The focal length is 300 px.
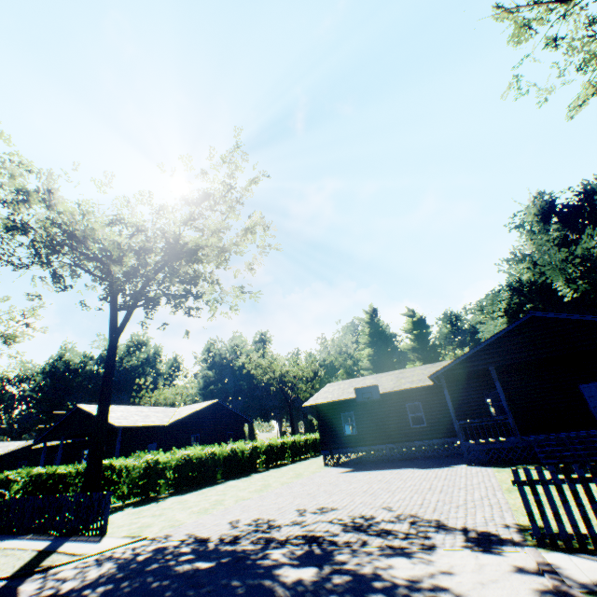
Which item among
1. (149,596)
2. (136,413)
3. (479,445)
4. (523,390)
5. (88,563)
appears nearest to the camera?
(149,596)

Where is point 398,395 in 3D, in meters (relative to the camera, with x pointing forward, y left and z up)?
(21.97, -7.38, -7.17)

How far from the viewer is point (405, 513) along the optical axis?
8.42 m

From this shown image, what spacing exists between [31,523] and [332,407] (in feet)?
59.1

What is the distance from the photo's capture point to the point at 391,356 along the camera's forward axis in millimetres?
56781

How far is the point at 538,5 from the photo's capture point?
12984 mm

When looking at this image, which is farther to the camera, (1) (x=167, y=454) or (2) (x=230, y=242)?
(2) (x=230, y=242)

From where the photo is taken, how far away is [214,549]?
7.31 m

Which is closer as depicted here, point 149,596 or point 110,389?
point 149,596

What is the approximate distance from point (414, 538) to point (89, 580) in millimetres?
7017

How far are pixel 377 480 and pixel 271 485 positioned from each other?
6.05 meters

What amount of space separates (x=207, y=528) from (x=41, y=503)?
776 centimetres

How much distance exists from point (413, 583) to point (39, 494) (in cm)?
1644

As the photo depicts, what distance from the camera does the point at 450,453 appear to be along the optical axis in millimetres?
20906

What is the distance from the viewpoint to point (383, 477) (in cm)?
1480

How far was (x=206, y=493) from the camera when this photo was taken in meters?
16.5

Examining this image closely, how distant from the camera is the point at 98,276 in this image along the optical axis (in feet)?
63.1

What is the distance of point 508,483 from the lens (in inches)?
408

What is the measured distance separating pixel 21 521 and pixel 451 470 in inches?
734

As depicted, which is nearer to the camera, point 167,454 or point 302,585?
point 302,585

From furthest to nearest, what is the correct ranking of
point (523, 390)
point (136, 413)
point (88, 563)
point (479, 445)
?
1. point (136, 413)
2. point (523, 390)
3. point (479, 445)
4. point (88, 563)

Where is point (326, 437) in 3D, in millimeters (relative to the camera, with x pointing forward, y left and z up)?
(23422, -2232, -10869)

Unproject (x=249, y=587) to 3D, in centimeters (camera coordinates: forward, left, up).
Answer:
(509, 83, -492)
